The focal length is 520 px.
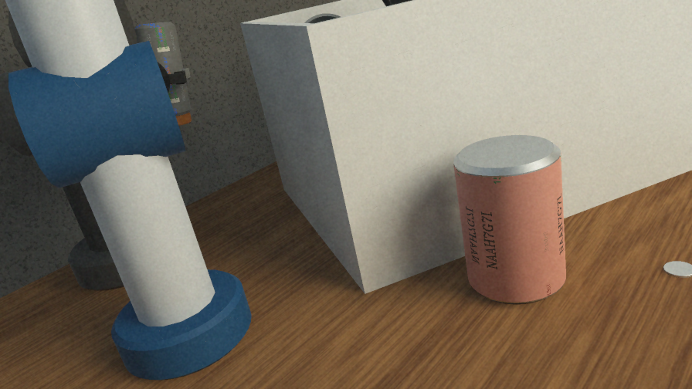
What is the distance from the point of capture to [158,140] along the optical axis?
34.7cm

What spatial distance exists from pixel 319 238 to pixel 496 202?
0.787 ft

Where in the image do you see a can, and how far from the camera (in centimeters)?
(512, 218), 35.6 centimeters

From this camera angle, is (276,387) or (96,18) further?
(276,387)

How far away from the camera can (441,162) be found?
42.6 cm

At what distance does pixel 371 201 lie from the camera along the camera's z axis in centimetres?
41.6

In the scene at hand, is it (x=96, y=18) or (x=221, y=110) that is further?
(x=221, y=110)

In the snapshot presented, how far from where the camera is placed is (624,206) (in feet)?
1.602

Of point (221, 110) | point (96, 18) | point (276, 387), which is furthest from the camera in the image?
point (221, 110)

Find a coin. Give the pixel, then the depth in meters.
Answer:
(678,269), 0.384 meters

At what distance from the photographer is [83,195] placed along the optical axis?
0.520 m

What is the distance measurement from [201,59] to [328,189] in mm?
547

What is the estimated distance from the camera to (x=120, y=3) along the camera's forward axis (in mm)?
581

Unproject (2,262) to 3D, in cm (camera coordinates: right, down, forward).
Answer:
(-46.6, 9.3, 70.9)

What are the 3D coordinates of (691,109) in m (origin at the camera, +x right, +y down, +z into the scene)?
(0.333, -0.081, 0.503)

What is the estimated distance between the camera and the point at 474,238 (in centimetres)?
38.1

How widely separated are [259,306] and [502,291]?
0.673ft

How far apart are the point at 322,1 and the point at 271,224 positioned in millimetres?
637

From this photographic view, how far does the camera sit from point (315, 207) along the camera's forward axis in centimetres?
53.1
